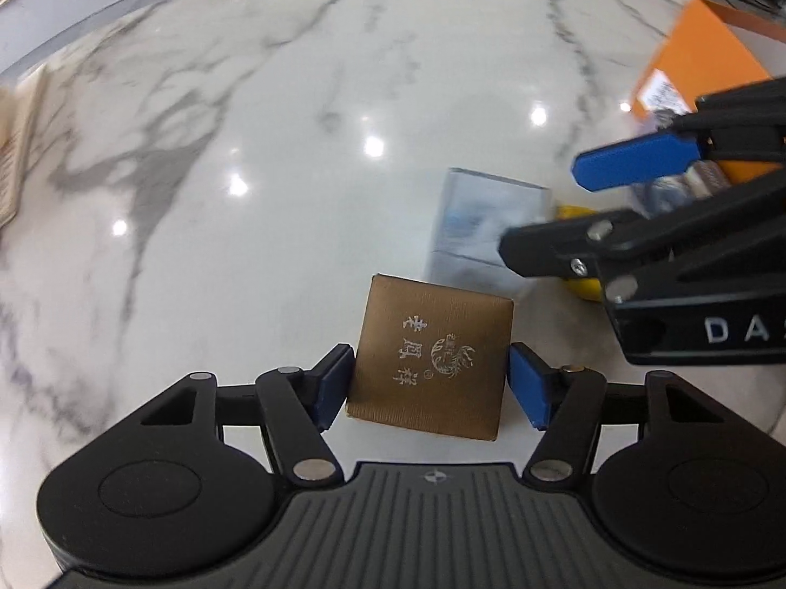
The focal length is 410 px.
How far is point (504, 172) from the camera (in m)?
0.248
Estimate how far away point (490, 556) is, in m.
0.042
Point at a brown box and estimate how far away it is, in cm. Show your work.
Pixel: (431, 357)
Endpoints: (358, 344), (505, 372)
Span in the image = sqrt((505 - 358)^2 + (372 - 344)^2) = 150 px
Actual span: about 5.3 cm
Depth = focal length * actual span / span in the image = 410 * 5.3 / 150 = 14.5 cm
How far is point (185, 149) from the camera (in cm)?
23.1
